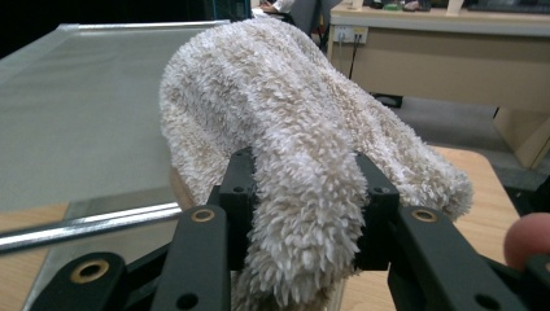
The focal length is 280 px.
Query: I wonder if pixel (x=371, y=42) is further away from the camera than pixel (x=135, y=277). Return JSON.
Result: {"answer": true}
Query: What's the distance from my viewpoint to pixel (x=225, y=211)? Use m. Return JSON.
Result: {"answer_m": 0.07}
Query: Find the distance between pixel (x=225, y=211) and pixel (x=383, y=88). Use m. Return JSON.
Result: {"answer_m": 1.63}
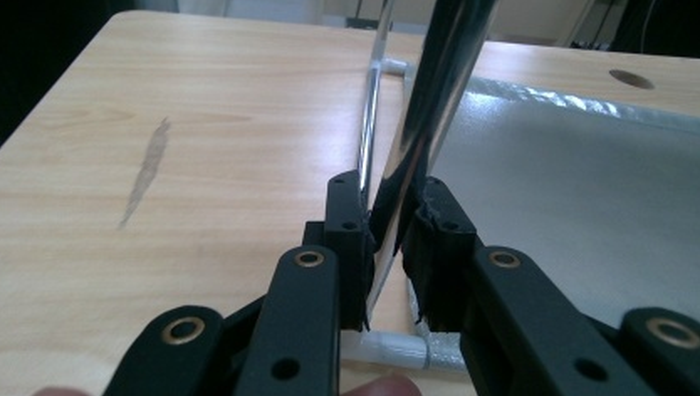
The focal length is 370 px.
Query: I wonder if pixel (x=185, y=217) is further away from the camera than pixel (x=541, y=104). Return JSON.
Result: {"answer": false}
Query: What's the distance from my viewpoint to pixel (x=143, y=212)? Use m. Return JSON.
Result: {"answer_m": 0.17}
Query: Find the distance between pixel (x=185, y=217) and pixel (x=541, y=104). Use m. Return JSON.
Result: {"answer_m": 0.31}
